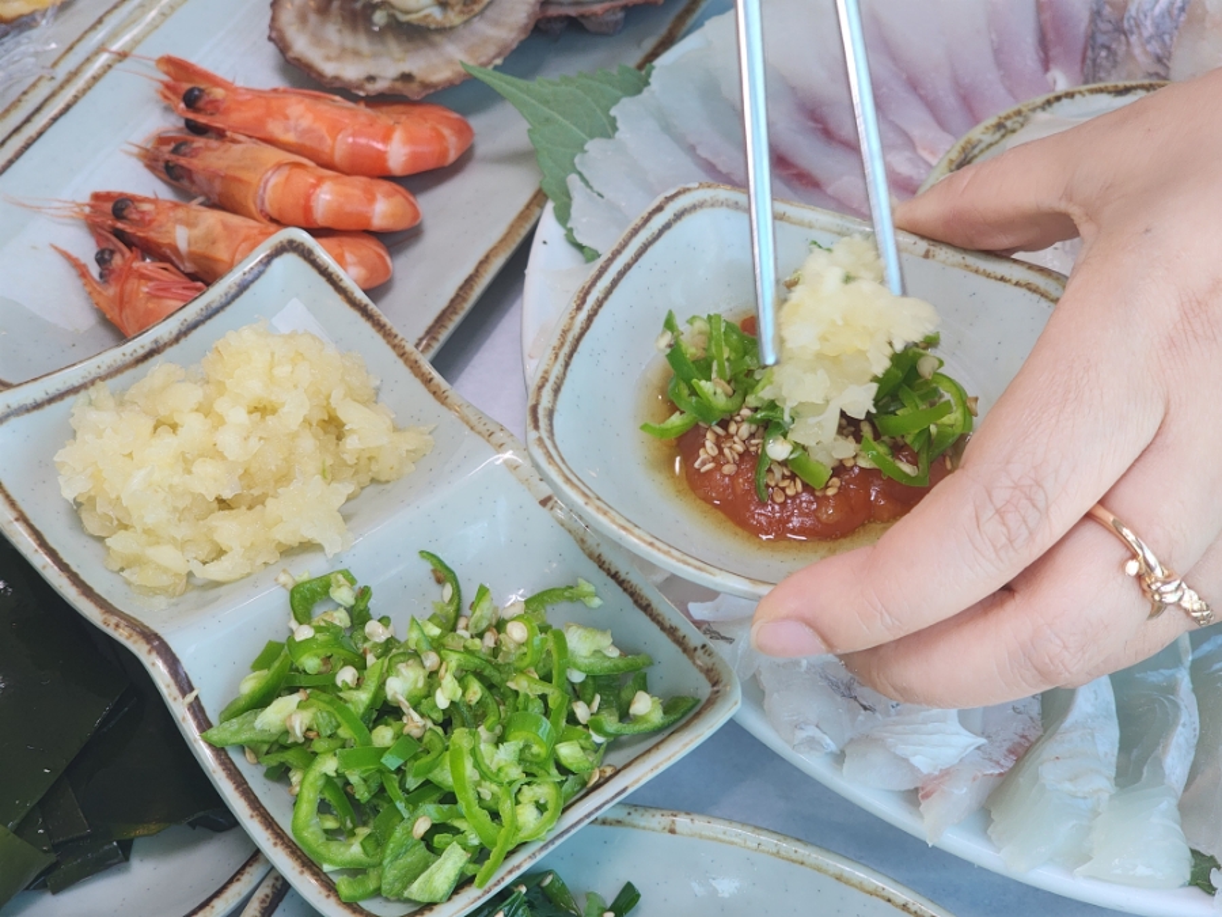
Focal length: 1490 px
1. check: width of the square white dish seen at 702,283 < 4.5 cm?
No.
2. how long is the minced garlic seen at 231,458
Roughly 5.8 cm.
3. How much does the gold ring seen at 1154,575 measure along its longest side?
Roughly 2.0 cm.
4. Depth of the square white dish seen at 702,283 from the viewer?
Roughly 24.8 cm.
